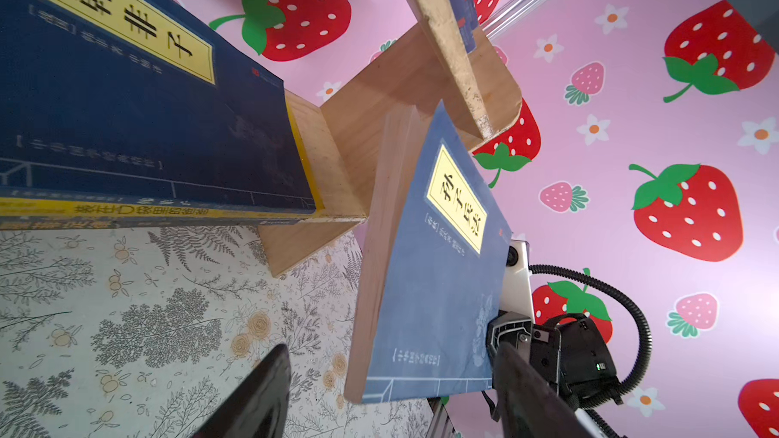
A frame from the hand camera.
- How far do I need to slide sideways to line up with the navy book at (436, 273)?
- Just about 2.5 cm to the right.
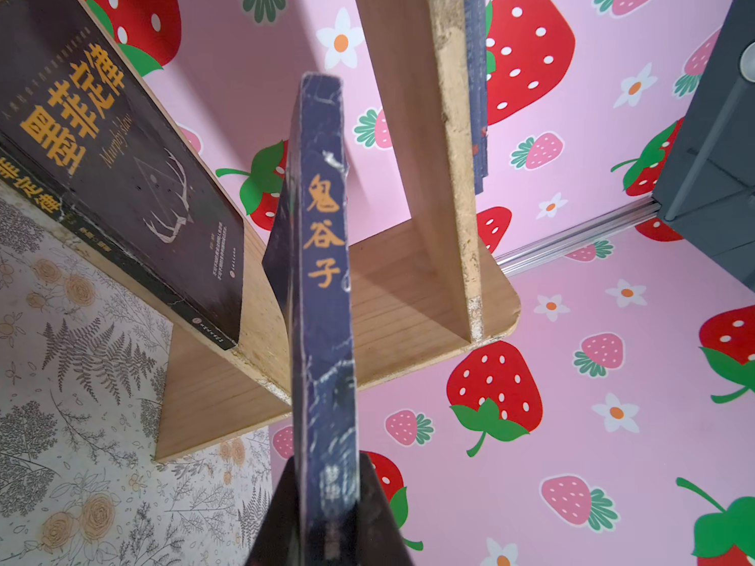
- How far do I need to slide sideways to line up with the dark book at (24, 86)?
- Just about 14.1 cm to the left.
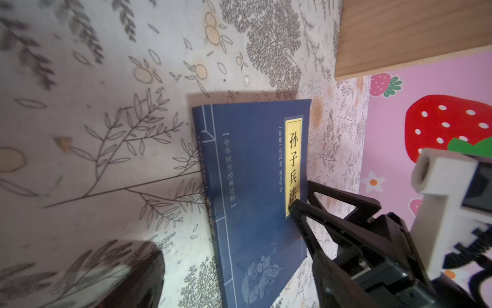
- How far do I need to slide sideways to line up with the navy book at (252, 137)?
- Just about 1.1 cm to the right.
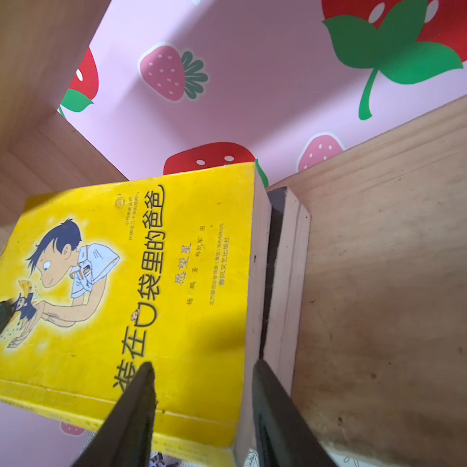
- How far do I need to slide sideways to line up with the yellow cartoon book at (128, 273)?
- Just about 4.3 cm to the left.
